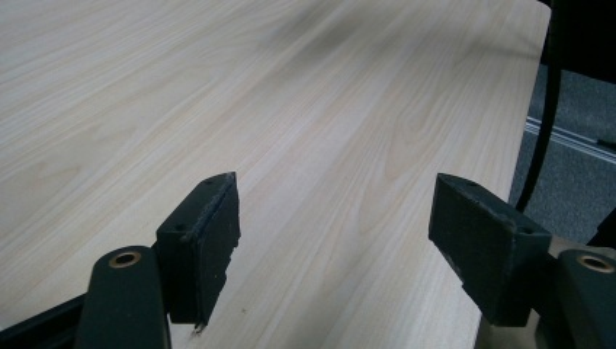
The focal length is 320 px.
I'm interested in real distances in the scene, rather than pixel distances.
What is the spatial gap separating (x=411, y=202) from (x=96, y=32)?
31.5 centimetres

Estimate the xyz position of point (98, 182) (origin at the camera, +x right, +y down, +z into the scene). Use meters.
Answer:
(-0.127, 0.005, 0.189)

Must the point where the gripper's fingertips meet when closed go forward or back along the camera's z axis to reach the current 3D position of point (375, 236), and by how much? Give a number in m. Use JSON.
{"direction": "forward", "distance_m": 0.062}

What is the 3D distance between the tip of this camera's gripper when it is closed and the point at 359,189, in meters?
0.08

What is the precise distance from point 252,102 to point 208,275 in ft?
0.61

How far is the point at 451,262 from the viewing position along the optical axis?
0.09 m

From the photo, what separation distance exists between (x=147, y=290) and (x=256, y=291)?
103mm

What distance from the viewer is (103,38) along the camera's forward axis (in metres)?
0.29

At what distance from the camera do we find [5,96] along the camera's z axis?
232mm

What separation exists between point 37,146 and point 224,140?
121 millimetres

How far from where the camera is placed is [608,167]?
1.06m

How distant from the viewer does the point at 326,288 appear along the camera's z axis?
0.16 metres

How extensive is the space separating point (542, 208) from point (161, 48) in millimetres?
1099

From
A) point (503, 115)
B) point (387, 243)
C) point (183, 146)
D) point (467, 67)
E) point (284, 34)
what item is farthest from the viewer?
point (284, 34)

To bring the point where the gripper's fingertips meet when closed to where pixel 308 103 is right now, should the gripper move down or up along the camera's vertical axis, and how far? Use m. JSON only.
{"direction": "up", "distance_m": 0.061}

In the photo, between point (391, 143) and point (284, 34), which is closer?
point (391, 143)

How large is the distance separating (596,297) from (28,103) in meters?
0.32

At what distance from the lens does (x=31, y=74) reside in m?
0.25

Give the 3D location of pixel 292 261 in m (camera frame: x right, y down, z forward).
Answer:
(-0.008, 0.045, 0.165)

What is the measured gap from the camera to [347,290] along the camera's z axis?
157mm

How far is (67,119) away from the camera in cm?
22.0

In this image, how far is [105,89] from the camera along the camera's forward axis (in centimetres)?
24.2

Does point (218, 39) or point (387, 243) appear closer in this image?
point (387, 243)

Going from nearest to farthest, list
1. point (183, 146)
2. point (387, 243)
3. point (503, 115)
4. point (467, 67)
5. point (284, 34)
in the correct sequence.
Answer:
1. point (387, 243)
2. point (183, 146)
3. point (503, 115)
4. point (467, 67)
5. point (284, 34)

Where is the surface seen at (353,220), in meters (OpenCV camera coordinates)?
(0.026, 0.026, 0.181)

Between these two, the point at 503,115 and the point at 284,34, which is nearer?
the point at 503,115

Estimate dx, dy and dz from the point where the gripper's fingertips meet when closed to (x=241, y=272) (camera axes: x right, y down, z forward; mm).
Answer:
(-43, 42, 47)
